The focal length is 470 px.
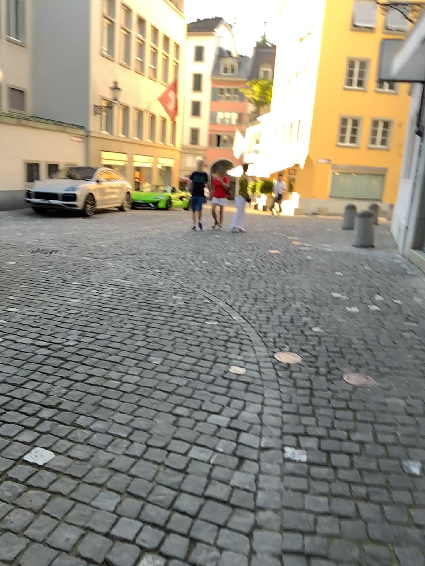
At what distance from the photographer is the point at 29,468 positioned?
194 cm

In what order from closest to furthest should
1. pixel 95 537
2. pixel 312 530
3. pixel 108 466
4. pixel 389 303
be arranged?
pixel 95 537
pixel 312 530
pixel 108 466
pixel 389 303

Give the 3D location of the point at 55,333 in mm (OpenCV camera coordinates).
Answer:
(-1135, 415, 3424)

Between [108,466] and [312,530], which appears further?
[108,466]

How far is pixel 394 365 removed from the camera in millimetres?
3186

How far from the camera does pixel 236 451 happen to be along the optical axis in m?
2.20

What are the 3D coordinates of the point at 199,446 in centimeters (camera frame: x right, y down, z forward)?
(-6, 79, 220)

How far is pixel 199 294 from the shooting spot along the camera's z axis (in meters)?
4.90

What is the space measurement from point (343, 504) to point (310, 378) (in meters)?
1.17

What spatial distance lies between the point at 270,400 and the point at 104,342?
1292 mm

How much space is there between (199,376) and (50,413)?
3.08 ft

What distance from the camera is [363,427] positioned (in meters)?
2.43

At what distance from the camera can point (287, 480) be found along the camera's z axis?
2020 mm

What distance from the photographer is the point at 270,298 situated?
485 cm

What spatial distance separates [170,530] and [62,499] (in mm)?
434

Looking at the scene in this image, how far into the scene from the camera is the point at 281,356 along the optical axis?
330cm

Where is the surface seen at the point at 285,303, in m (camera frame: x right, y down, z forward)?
(0.74, 0.26, 4.70)

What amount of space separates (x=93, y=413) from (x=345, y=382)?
1.53 m

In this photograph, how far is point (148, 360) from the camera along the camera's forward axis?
311 centimetres

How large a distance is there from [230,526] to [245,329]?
2.22m

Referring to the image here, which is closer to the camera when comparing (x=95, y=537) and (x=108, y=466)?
(x=95, y=537)

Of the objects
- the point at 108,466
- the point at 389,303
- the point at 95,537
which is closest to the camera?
the point at 95,537
